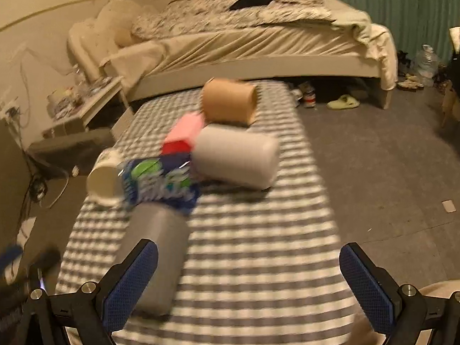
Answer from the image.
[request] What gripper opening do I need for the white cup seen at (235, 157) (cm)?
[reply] Roughly 7.0 centimetres.
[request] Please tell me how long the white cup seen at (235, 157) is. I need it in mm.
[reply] Roughly 108 millimetres.
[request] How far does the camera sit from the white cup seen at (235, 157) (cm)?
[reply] Roughly 25.6 centimetres.
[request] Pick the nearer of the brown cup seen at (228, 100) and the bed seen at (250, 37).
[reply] The brown cup.
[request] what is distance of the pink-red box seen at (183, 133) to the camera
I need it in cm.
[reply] Roughly 30.1 centimetres.
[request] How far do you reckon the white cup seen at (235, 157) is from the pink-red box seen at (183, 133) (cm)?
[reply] Roughly 9.9 centimetres.
